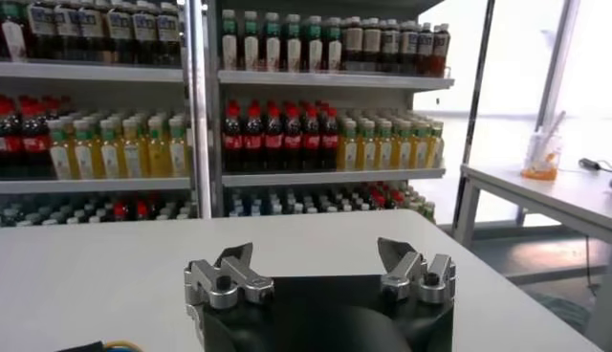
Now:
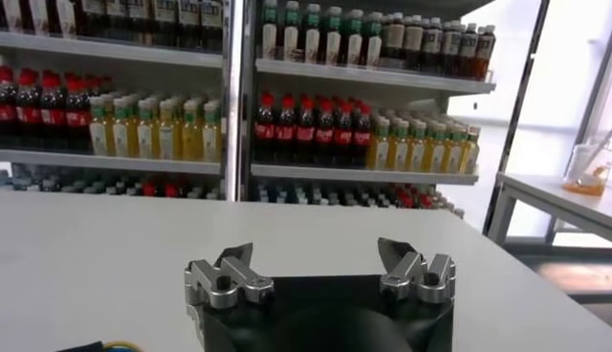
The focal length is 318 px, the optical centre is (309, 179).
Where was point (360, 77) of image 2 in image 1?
[323, 81]
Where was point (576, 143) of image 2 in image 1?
[536, 127]
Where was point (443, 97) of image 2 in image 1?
[407, 94]
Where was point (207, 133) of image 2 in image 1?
[175, 148]
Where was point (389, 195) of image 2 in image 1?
[362, 194]
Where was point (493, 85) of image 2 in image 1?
[452, 80]
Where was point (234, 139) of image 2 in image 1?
[203, 152]
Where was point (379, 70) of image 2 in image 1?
[341, 73]
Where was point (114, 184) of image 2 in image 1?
[82, 206]
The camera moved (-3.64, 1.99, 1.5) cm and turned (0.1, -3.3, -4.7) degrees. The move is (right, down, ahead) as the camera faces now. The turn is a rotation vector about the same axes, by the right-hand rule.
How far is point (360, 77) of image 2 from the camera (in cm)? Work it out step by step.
Same point in image 1: (323, 81)
Lens distortion: small
Without the rotation = (323, 81) rotated by (-0.1, 3.3, 4.7) degrees = (349, 83)
Shift in x = 349 − 360 = -11 px
Pixels from centre = 349 − 309 = 40 px
Depth = (focal length × move right − pixels from centre × move ahead) ÷ shift = (318 × (-3.64) − 40 × 1.5) ÷ (-11) = (-1157.52 − 60) ÷ (-11) = -1217.52 ÷ (-11) = 110.7 cm
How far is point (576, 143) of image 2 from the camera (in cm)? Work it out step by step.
Same point in image 1: (536, 127)
Lens distortion: small
Without the rotation = (536, 127) rotated by (-0.1, 3.3, 4.7) degrees = (569, 146)
Shift in x = 569 − 576 = -7 px, too small to triangulate
Estimated depth ≈ 192.2 cm
